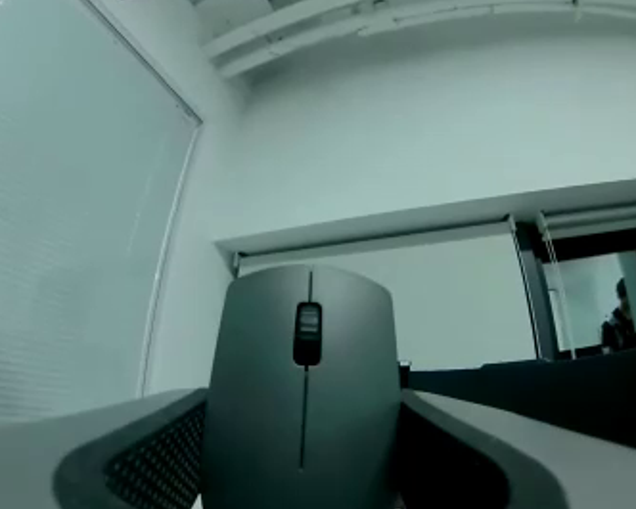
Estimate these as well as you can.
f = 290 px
Q1. Please determine whether the spot at pixel (x=73, y=77) is closer to the camera than the dark grey mouse @ (x=299, y=414). Yes or no?
A1. no

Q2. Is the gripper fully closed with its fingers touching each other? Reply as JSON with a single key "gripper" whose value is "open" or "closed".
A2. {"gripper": "open"}

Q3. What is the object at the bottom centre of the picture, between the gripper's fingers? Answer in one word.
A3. Mouse

Q4. How far does the spot at pixel (x=271, y=431) lie from the point of view of this shot? No need to be exact.
A4. 0.09 metres

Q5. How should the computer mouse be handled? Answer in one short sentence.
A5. Hold it gently by its sides and avoid pressing the buttons or scroll wheel.

Q6. From the camera's point of view, which is nearer: the spot at pixel (x=257, y=159) or the spot at pixel (x=464, y=318)?
A6. the spot at pixel (x=464, y=318)

